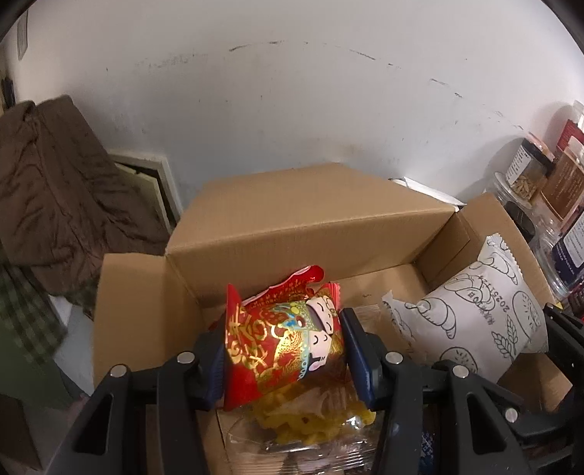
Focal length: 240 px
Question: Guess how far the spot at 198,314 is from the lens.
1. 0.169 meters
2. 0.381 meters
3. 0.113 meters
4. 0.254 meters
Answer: 1.

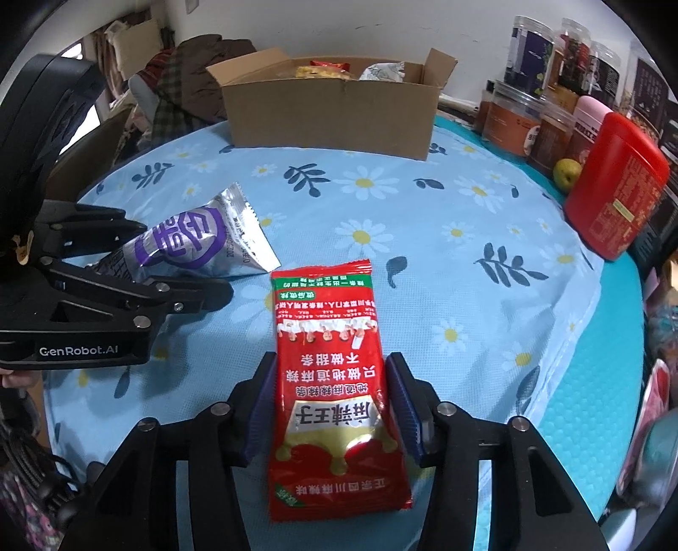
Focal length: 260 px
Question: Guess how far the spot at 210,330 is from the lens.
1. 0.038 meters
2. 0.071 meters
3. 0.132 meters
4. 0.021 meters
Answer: 3.

